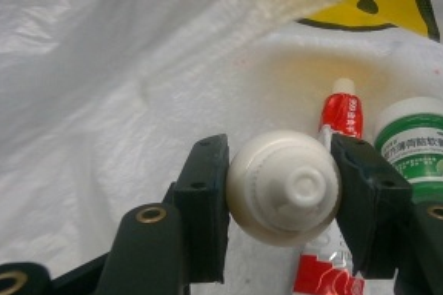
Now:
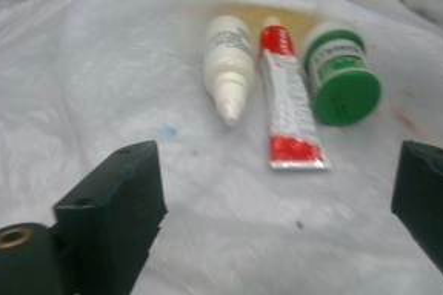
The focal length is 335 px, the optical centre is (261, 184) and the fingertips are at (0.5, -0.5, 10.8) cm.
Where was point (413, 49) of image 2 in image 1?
out of view
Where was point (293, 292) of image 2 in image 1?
out of view
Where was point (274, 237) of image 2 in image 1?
out of view
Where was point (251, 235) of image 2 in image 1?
out of view
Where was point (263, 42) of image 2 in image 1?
[326, 115]
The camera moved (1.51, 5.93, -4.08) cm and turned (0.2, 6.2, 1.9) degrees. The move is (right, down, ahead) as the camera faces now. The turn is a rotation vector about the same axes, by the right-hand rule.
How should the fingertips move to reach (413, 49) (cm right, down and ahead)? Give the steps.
Same point in image 1: out of view, so can't triangulate
Depth ≈ 27.2 cm
Right of the camera ≈ 12.4 cm
Down from the camera ≈ -11.1 cm
From the fingertips = (right, down, depth) - fingertips = (12.4, -11.1, 27.2) - (0.5, -0.5, 10.8) = (11.9, -10.6, 16.4) cm
Between the fingers? no
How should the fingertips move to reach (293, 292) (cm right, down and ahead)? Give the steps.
Same point in image 1: out of view, so can't triangulate
Depth ≈ 14.5 cm
Right of the camera = (x - centre x) × depth / focal length = (293 - 261) × 14.5 / 335 = 1.4 cm
Down from the camera = (y - centre y) × depth / focal length = (292 - 184) × 14.5 / 335 = 4.7 cm
From the fingertips = (right, down, depth) - fingertips = (1.4, 4.7, 14.5) - (0.5, -0.5, 10.8) = (0.9, 5.2, 3.7) cm
Between the fingers? no
